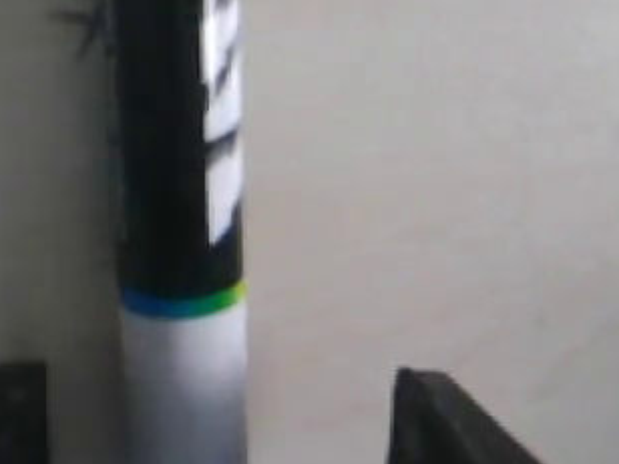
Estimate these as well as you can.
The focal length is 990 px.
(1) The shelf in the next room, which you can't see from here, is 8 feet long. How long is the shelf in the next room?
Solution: The shelf in the next room is 8 feet long.
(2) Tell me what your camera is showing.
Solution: A blurry close-up shows a black and white marker-like cylinder with a thin blue, green and yellow band against a pale surface, with dark shapes at the bottom edge.
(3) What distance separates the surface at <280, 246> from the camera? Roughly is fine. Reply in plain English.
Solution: From the lens, the surface at <280, 246> is about 5 inches away.
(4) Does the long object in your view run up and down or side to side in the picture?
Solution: Up and down
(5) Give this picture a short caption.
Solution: Blurry marker on a pale surface
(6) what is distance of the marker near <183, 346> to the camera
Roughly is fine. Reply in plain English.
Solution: The distance from the camera to the marker near <183, 346> comes out to 4 inches.
